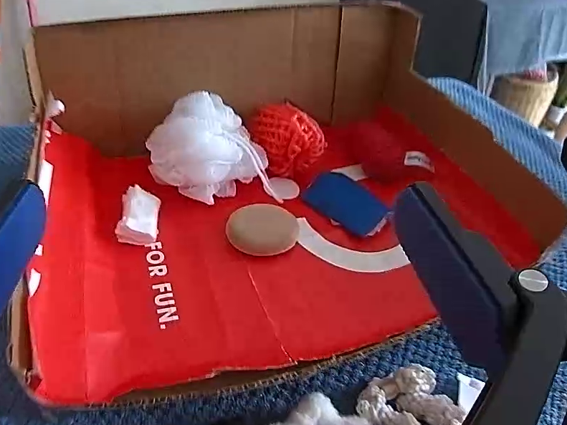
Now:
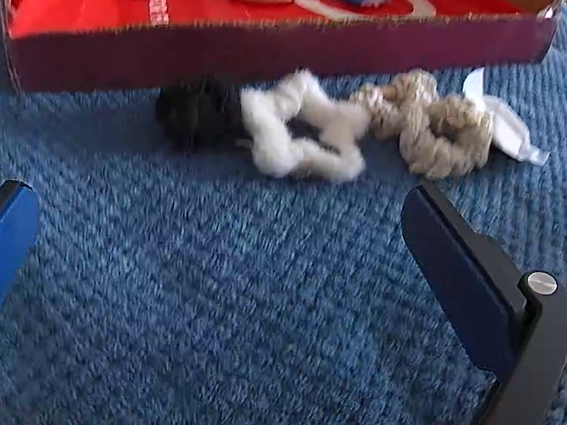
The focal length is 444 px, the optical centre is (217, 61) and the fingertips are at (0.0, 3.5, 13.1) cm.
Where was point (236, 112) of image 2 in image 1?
out of view
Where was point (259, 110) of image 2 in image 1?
out of view
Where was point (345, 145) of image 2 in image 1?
out of view
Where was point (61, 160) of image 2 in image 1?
out of view
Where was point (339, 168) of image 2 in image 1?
out of view
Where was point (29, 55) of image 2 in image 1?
[56, 407]
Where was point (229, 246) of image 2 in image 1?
out of view
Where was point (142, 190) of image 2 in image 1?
out of view
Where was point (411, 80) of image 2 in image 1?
[412, 375]
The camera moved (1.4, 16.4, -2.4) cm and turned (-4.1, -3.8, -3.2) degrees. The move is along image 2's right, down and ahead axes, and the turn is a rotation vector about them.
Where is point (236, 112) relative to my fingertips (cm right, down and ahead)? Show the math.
Same point in image 1: out of view, so can't triangulate
Estimated depth ~ 19.1 cm
Right of the camera = (x - centre x) * depth / focal length = (236 - 217) * 19.1 / 444 = 0.8 cm
Down from the camera = (y - centre y) * depth / focal length = (112 - 61) * 19.1 / 444 = 2.2 cm
Offset = (right, down, depth) - fingertips = (0.8, 2.2, 19.1) - (0.0, 3.5, 13.1) = (0.8, -1.3, 6.0) cm
Is that point where the fingertips would close? no
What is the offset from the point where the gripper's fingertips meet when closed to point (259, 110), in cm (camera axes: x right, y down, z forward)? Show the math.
Same point in image 1: out of view, so can't triangulate
Estimated depth ~ 19.6 cm
Right of the camera = (x - centre x) * depth / focal length = (259 - 217) * 19.6 / 444 = 1.9 cm
Down from the camera = (y - centre y) * depth / focal length = (110 - 61) * 19.6 / 444 = 2.2 cm
Offset = (right, down, depth) - fingertips = (1.9, 2.2, 19.6) - (0.0, 3.5, 13.1) = (1.9, -1.3, 6.5) cm
Is that point where the fingertips would close? no
